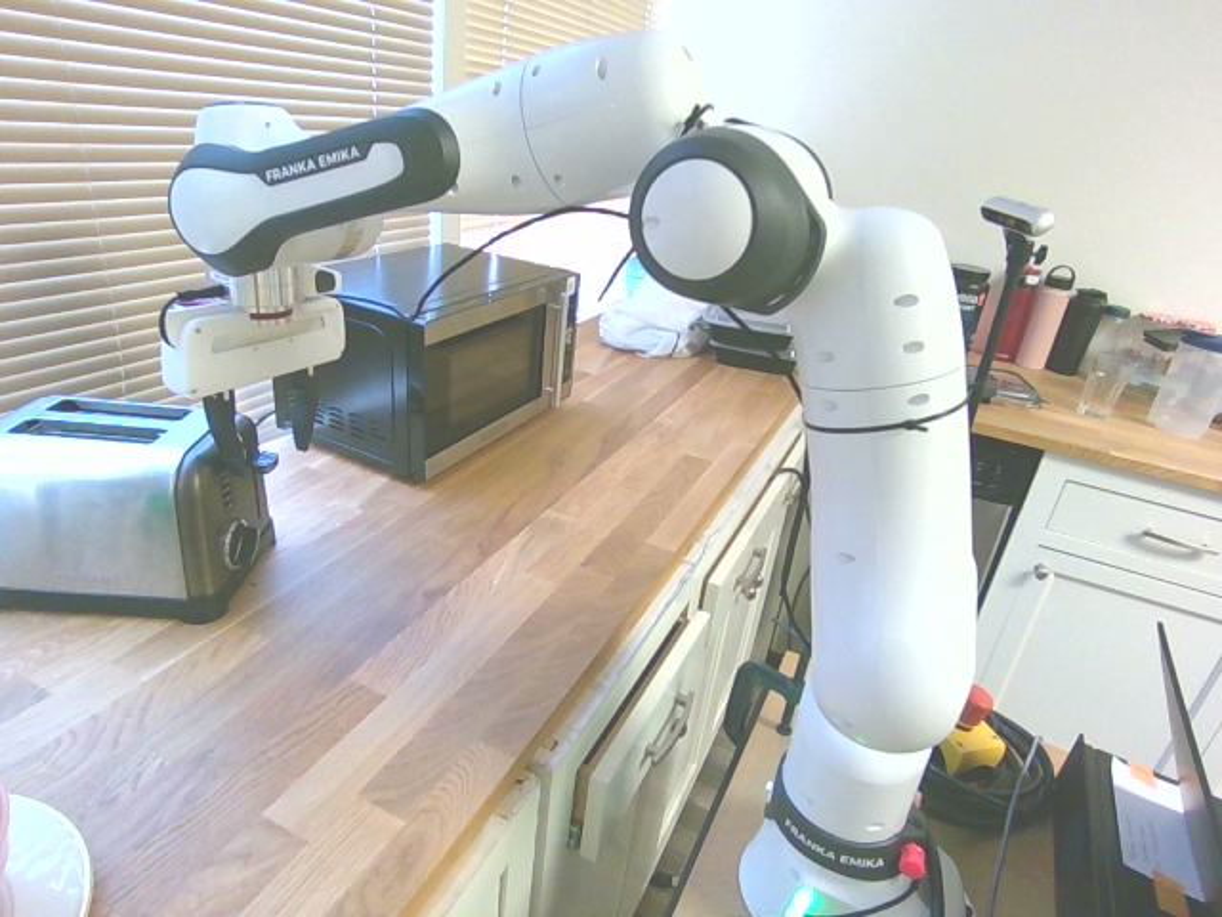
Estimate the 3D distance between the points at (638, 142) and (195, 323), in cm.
44.0
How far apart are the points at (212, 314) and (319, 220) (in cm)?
20.8
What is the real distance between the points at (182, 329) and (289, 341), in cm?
11.8
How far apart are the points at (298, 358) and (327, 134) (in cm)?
31.9
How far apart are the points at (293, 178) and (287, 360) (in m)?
0.28
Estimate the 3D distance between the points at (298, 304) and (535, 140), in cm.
37.6
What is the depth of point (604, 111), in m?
0.50
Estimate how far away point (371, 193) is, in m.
0.54
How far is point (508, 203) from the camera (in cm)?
56.1
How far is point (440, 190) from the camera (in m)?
0.54
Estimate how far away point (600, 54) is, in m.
0.50
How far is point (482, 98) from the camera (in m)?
0.53
